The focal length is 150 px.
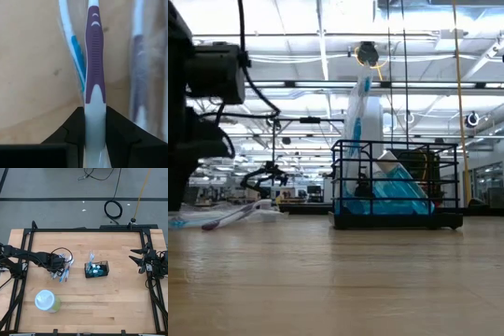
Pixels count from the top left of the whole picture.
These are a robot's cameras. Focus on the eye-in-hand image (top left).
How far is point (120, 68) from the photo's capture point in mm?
118

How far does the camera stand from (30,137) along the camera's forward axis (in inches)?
5.15

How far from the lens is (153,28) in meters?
0.110

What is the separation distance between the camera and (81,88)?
120 millimetres

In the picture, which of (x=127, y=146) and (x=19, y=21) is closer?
(x=127, y=146)

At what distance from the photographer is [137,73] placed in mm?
115

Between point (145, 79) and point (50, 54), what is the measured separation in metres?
0.076

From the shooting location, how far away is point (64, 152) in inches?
1.37

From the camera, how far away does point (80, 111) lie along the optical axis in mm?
96

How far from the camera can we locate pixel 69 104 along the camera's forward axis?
0.124 m

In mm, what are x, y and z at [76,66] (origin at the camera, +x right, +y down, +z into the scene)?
(-6, -14, 116)

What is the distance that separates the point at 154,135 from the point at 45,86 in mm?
95

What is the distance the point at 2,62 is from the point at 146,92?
0.117 m

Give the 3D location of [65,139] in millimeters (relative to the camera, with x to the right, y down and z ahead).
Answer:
(-8, 23, 61)

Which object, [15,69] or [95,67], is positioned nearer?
[95,67]

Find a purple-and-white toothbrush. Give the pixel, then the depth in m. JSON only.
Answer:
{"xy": [94, 70], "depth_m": 0.097}

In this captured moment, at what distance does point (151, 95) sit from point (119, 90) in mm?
24
